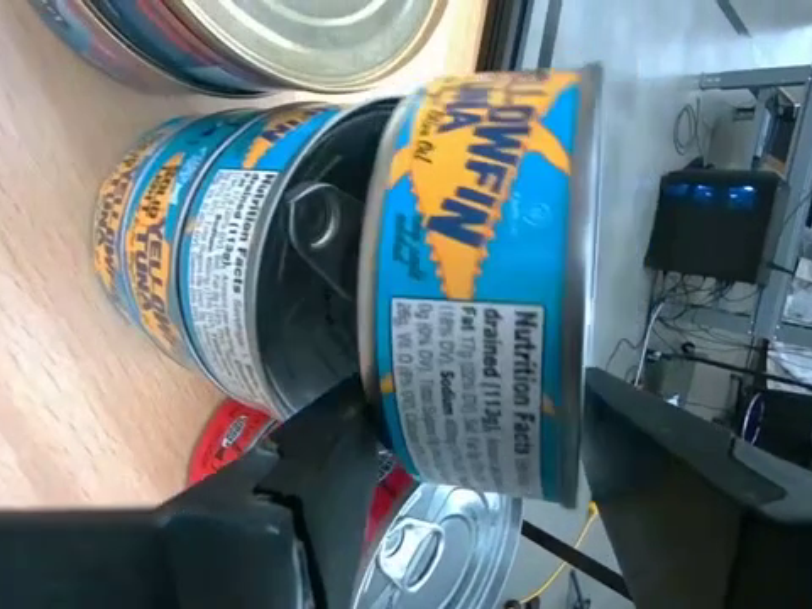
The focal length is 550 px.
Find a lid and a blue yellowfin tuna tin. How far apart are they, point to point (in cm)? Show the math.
Lid: at (440, 560), depth ≈ 17.0 cm
Blue yellowfin tuna tin: at (477, 259), depth ≈ 8.3 cm
Offset across the image ≈ 8.6 cm
Depth offset = 17.0 − 8.3 = 8.7 cm
Distance = √(offset across the image² + depth offset²) = √(8.6² + 8.7²) = 12.2 cm
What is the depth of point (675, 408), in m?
0.086
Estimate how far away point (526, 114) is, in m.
0.087
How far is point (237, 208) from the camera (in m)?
0.113
